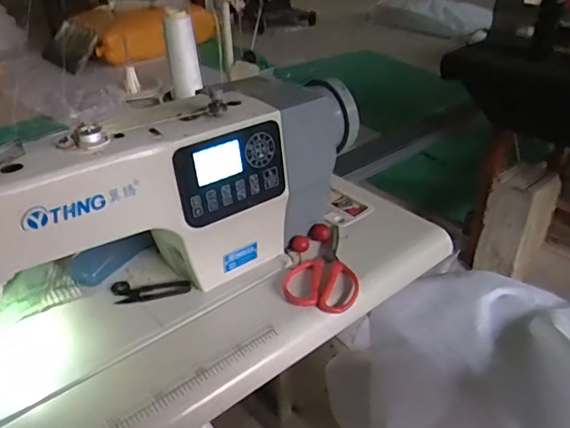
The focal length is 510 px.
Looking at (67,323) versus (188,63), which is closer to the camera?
(67,323)

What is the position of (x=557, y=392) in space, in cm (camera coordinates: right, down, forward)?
(39.9, 26.1, 74.5)

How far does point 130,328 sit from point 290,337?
20.2 cm

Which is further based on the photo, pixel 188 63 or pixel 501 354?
pixel 188 63

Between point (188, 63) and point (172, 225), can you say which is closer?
point (172, 225)

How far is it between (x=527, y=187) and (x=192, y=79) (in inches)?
46.76

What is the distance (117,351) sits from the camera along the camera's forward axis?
0.61 meters

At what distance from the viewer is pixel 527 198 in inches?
65.92

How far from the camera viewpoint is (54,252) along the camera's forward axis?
53.7 cm

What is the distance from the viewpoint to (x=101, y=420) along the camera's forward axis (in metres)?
0.53

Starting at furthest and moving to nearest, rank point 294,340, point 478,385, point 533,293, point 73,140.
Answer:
point 533,293 → point 478,385 → point 294,340 → point 73,140

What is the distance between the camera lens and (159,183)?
572mm

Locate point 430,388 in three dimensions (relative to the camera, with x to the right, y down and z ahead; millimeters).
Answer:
(241, 288, 840)

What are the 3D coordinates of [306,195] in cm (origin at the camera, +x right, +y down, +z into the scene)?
(3.6, -3.1, 83.9)

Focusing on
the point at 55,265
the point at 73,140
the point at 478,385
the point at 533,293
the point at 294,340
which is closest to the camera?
the point at 73,140

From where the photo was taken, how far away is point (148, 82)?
1.12m

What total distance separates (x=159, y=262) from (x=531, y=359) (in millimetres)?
610

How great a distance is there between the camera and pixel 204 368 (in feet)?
1.93

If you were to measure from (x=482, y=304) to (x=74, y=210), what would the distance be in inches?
29.81

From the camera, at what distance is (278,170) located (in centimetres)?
67.2

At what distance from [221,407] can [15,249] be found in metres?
0.28

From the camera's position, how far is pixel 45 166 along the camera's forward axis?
523 millimetres

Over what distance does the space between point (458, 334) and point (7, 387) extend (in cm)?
71.9
